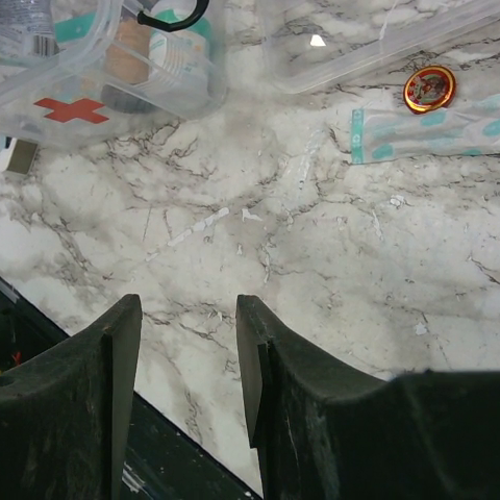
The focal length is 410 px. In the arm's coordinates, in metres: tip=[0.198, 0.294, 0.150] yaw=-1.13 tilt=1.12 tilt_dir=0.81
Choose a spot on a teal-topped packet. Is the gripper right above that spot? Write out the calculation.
Teal-topped packet: pixel (495, 125)
Spot straight below the gripper: (323, 300)
Offset right in the picture ≈ 0.097 m
Offset up in the picture ≈ 0.086 m
Picture right, in the arm's axes = (cos(yaw), sin(yaw)) = (cos(-1.13), sin(-1.13)) = (0.427, -0.904)
Picture up, in the arm's axes = (-sin(yaw), cos(yaw)) = (0.904, 0.427)
Move = offset right × picture right + offset up × picture up = 0.097 × (0.427, -0.904) + 0.086 × (0.904, 0.427) = (0.119, -0.051) m
New position = tip + move = (0.198, 0.294) + (0.119, -0.051) = (0.317, 0.243) m
Distance to move = √(0.119² + (-0.051)²) = 0.129 m
Lined up (within 0.02 m)? 0.129 ≥ 0.02, so no
